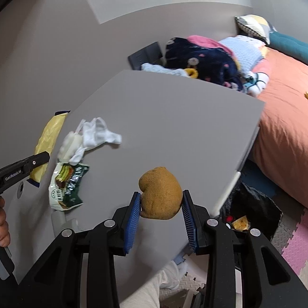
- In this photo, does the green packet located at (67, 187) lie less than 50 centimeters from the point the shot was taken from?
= yep
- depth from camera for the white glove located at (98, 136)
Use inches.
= 10.8
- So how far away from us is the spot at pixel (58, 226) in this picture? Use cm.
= 18.5
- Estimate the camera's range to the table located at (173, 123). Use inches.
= 10.2
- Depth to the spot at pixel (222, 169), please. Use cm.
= 18.9
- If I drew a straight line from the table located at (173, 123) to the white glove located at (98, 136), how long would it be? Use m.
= 0.148
